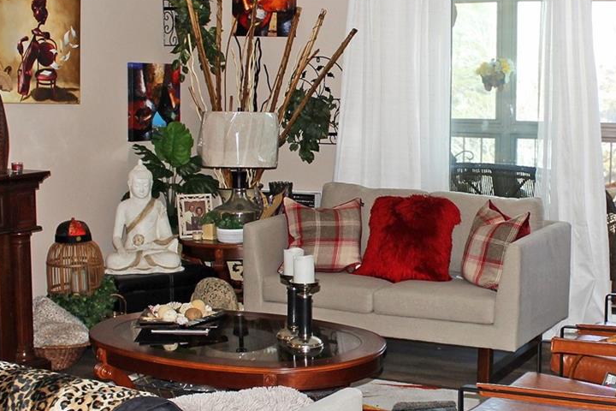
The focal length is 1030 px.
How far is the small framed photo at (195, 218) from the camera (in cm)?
669.1
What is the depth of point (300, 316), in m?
4.402
